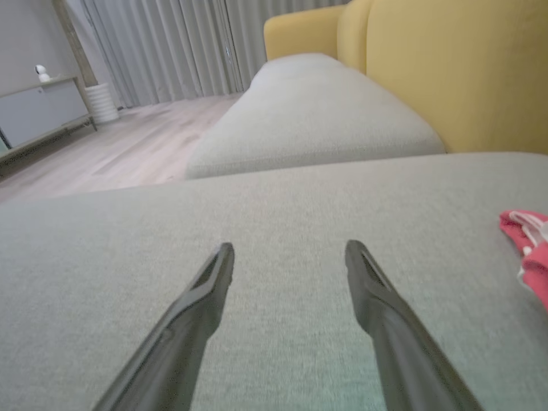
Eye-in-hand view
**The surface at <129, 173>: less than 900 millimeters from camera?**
Nope

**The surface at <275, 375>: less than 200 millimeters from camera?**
Yep

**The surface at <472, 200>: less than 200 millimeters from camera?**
Nope

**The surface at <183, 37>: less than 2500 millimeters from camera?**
Nope

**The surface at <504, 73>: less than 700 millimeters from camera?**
Yep

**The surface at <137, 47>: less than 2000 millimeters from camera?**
Nope

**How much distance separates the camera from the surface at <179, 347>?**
66 millimeters

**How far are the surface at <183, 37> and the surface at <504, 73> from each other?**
3630 millimeters

